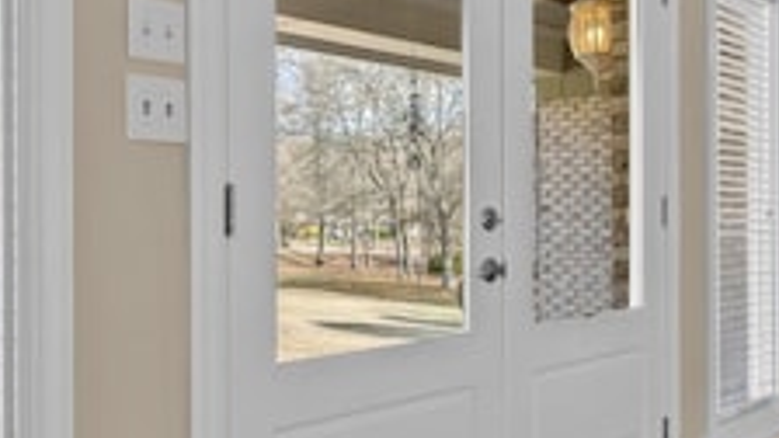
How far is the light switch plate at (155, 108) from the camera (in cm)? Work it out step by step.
Edges: (155, 75), (155, 142)
Actual size ~ 12.7 cm
Size in the image = 142 - 75 = 67 px
Focal length ~ 1040 px
Distance = focal length * actual size / size in the image = 1040 * 12.7 / 67 = 197.1 cm
